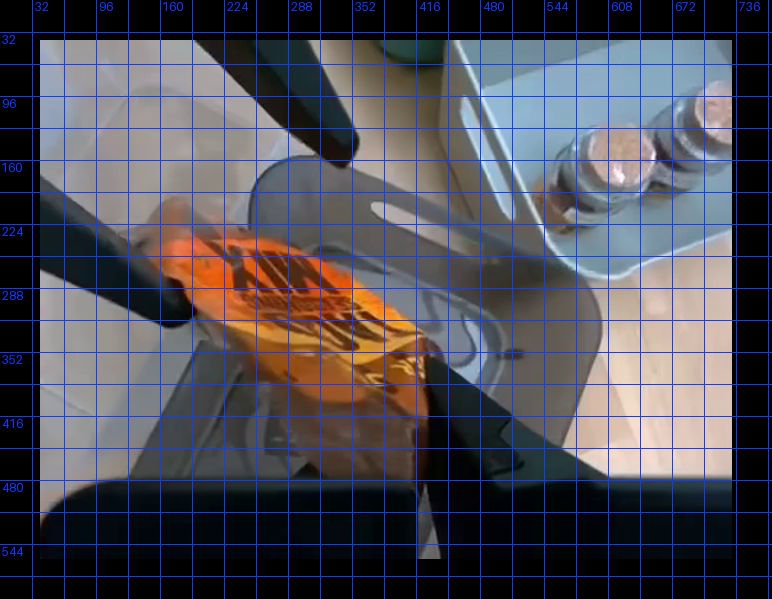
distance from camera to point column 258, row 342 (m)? Point column 258, row 342 sits about 0.073 metres away.
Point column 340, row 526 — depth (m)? 0.035 metres or so.
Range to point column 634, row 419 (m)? The depth is 0.246 metres.
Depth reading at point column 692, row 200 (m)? That's 0.267 metres.
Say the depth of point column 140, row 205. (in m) Somewhere near 0.253 metres.
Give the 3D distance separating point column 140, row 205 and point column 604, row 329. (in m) That's roughly 0.263 metres.
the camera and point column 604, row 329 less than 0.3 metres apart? Yes.
